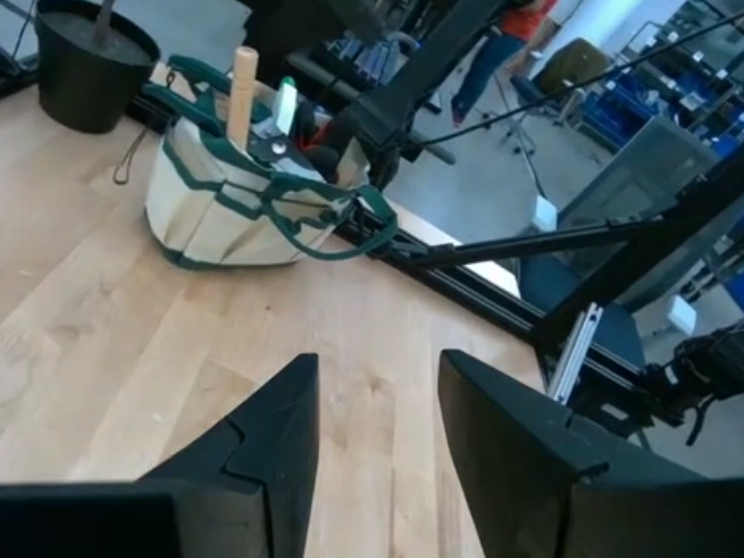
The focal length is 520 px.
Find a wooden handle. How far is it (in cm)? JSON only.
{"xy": [245, 68], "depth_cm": 36.4}
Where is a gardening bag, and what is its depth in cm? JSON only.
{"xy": [240, 213], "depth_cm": 43.6}
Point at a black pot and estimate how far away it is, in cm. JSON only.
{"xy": [89, 83], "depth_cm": 50.2}
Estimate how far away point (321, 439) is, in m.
0.431
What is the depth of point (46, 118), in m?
0.532
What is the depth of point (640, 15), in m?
4.711
